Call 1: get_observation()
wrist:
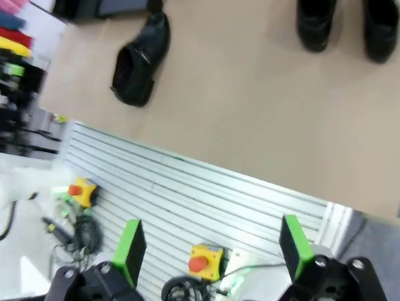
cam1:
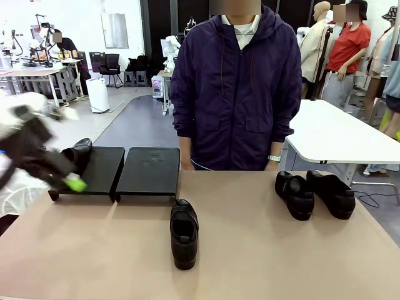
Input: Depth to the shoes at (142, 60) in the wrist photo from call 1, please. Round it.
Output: 0.56 m.
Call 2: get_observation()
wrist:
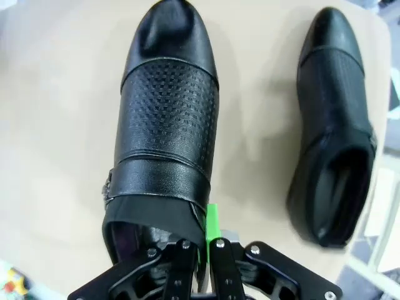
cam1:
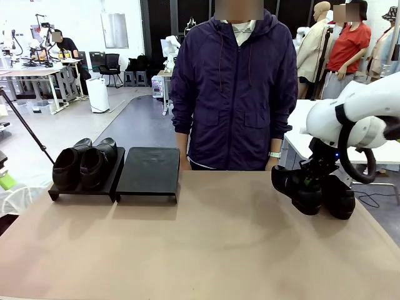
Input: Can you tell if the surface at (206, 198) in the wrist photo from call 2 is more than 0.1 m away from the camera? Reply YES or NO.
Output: YES.
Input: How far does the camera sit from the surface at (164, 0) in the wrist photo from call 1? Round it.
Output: 0.65 m.
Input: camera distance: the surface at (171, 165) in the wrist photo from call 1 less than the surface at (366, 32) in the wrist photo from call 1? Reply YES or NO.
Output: NO.
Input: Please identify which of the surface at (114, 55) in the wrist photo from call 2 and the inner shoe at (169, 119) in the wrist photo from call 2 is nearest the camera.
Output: The inner shoe at (169, 119) in the wrist photo from call 2.
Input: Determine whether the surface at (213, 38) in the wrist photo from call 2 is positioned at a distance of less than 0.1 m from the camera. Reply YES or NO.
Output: NO.
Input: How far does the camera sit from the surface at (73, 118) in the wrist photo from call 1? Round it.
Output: 0.76 m.
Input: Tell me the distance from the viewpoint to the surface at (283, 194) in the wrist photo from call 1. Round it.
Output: 0.58 m.
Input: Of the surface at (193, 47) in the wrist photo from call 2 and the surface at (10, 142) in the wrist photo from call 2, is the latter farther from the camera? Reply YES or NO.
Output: YES.
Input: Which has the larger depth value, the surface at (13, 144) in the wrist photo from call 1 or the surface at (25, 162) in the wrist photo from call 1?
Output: The surface at (13, 144) in the wrist photo from call 1.
